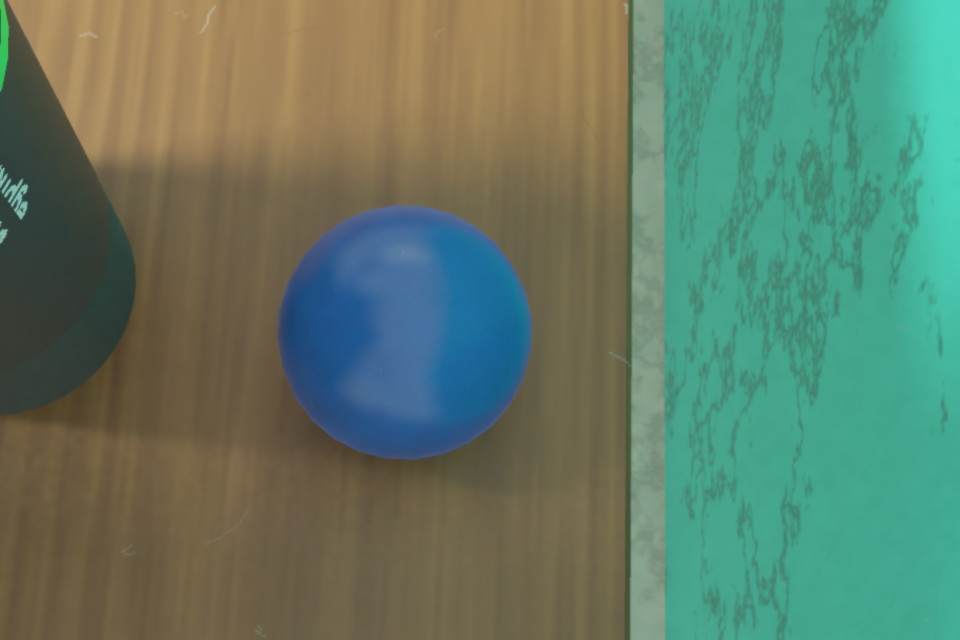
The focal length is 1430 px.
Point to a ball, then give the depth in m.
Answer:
[404,332], 0.343 m

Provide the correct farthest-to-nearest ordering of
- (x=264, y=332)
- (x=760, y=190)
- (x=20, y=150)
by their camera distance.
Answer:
(x=760, y=190) > (x=264, y=332) > (x=20, y=150)

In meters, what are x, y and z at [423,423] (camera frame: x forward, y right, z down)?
(0.352, -0.014, 0.026)

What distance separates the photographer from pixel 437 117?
0.431m

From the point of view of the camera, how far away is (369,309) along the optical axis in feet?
1.129

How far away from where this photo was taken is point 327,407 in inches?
14.01

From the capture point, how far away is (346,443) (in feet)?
1.209

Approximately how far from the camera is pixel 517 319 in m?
0.361

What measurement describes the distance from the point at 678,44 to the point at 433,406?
92.9 centimetres

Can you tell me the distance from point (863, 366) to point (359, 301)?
400 mm

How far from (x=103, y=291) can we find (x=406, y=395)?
8.9 centimetres

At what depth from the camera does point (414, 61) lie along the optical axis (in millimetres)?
436

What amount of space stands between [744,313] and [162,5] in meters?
0.572

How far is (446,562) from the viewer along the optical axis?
39.3 cm

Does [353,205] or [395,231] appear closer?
[395,231]

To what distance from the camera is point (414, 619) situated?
1.274 ft

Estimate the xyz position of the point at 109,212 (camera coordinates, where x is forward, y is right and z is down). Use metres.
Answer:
(0.376, -0.098, -0.028)

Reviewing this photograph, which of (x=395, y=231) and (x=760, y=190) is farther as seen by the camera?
(x=760, y=190)
